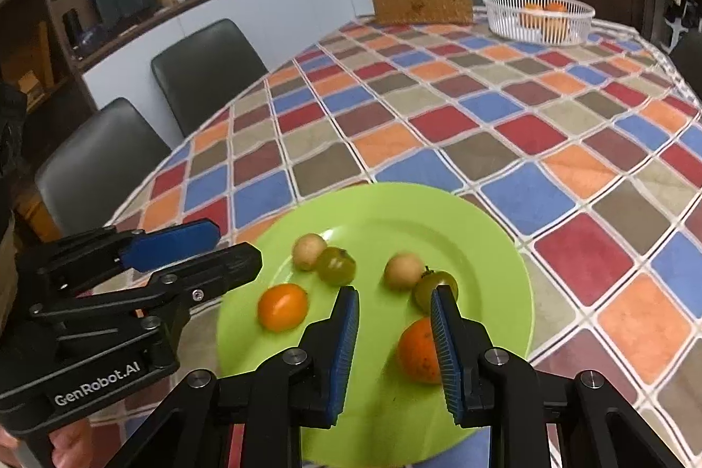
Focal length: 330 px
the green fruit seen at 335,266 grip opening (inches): 1.1
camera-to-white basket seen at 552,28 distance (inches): 20.4
